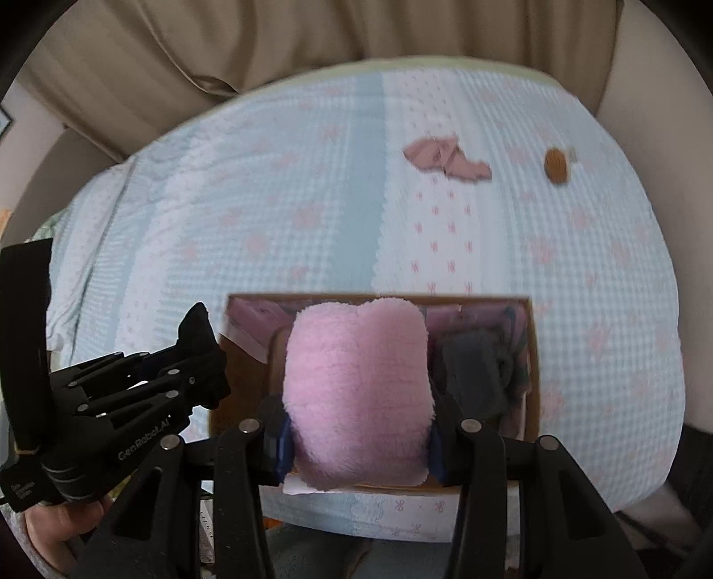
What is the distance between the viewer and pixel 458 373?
230 millimetres

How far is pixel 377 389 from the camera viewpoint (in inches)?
3.30

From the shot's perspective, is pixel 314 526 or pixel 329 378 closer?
pixel 329 378

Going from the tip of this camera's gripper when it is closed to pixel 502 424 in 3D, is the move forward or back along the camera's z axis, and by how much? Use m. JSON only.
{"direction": "forward", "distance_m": 0.105}

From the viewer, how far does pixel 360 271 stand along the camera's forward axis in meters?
0.358

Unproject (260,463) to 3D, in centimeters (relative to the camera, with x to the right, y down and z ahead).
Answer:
(-2.7, 4.6, 6.6)

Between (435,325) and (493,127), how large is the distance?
16.23 inches

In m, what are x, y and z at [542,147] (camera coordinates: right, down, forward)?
(0.342, -0.285, 0.349)

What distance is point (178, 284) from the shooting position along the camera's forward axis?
43.2 cm

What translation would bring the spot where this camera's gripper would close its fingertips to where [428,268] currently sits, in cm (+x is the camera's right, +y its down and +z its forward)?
(9.2, -8.0, 20.9)

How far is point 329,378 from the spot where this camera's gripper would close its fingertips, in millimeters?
46

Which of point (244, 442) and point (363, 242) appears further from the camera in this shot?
point (363, 242)

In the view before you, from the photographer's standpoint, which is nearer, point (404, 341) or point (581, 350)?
point (404, 341)

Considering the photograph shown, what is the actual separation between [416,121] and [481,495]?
0.546m

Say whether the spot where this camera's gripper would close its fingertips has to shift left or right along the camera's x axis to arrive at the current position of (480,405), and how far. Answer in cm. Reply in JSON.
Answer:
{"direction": "right", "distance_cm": 11.1}

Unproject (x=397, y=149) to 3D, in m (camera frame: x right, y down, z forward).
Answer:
(0.074, -0.262, 0.410)

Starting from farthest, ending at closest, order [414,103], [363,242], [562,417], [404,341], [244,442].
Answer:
[414,103]
[363,242]
[562,417]
[404,341]
[244,442]

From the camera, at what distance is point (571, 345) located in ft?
0.854

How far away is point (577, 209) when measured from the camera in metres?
0.305

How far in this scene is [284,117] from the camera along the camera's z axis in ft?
1.703

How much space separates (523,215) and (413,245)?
0.176 meters

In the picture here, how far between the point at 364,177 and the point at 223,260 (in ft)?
0.891

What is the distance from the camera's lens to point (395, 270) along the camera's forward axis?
34.7 cm

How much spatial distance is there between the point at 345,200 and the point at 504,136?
0.323 m

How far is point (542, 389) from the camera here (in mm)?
256

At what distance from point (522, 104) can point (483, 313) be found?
0.527 meters

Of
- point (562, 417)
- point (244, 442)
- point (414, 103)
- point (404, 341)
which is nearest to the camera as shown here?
point (244, 442)
